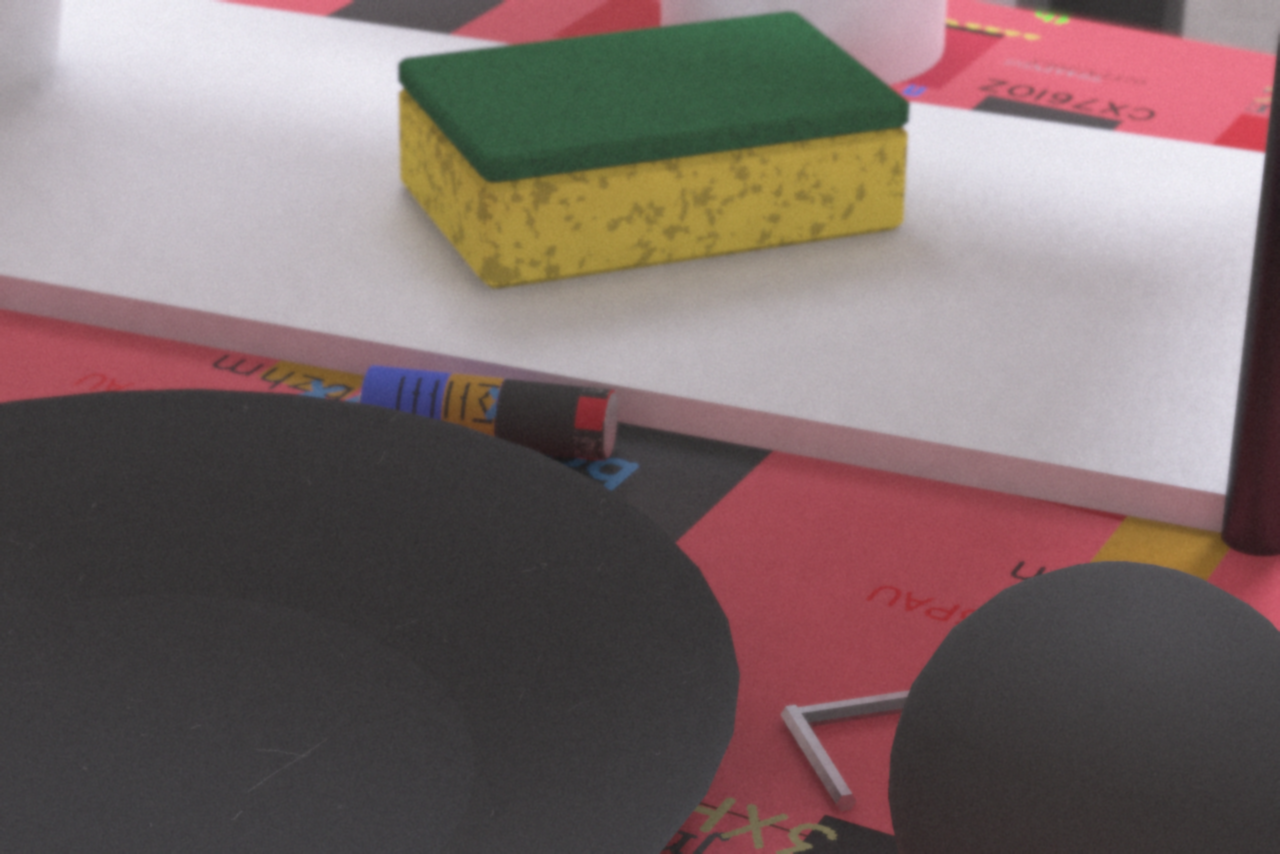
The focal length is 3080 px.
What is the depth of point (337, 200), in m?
0.707
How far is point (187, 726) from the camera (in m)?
0.518
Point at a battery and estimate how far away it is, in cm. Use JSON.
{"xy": [504, 408], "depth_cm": 60.8}
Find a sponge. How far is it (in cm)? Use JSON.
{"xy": [650, 147], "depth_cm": 66.1}
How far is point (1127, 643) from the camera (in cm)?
42.9
